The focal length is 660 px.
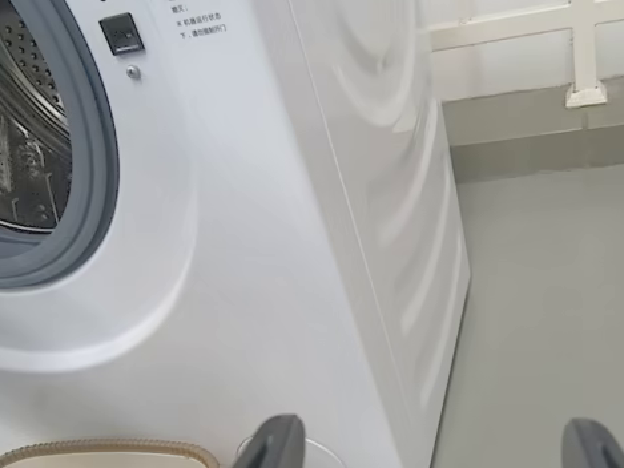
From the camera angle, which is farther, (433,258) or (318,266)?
(433,258)

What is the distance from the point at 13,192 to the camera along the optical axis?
0.660 metres

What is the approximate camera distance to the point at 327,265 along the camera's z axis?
45.8 cm

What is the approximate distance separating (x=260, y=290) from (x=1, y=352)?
0.946ft

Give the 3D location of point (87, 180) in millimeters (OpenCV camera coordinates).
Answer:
(-153, -35, 490)

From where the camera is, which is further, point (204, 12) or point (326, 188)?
point (326, 188)

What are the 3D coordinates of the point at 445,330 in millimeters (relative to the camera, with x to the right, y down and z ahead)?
(150, 109, 731)

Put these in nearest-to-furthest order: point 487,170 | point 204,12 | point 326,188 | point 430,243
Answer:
point 204,12 < point 326,188 < point 430,243 < point 487,170

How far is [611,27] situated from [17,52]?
39.95 inches

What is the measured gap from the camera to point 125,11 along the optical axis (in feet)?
1.402

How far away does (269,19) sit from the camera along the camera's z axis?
1.323ft

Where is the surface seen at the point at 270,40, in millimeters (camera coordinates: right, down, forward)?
(-22, -109, 402)

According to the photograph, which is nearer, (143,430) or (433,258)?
(143,430)

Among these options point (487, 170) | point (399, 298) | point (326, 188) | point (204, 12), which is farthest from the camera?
point (487, 170)

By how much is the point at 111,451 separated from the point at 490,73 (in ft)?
3.226

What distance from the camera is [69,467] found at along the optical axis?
0.646m

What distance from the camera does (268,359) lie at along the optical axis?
0.521m

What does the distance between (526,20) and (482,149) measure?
0.742ft

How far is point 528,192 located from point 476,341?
405mm

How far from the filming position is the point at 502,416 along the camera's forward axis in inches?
26.33

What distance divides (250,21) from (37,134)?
0.361 meters

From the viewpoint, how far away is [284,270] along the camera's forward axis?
1.541ft

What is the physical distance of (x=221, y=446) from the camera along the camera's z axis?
59.6 centimetres
